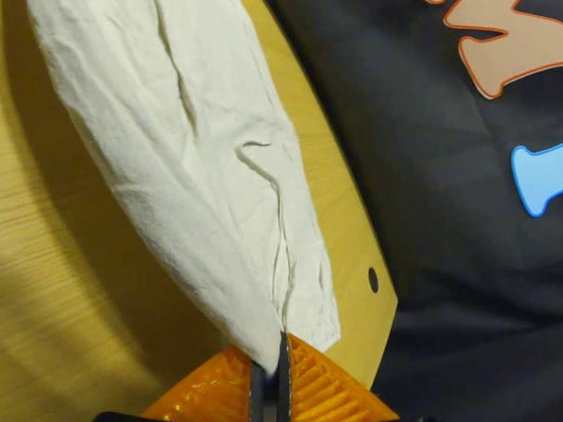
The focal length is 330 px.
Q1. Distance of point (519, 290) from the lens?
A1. About 58.7 cm from the camera.

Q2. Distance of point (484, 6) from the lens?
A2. About 43.8 cm from the camera.

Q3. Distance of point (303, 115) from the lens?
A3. About 57.8 cm from the camera.

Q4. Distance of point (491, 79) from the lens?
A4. About 50.2 cm from the camera.

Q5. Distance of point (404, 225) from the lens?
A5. About 66.9 cm from the camera.

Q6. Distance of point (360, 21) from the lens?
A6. About 59.6 cm from the camera.

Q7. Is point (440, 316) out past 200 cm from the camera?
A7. No.

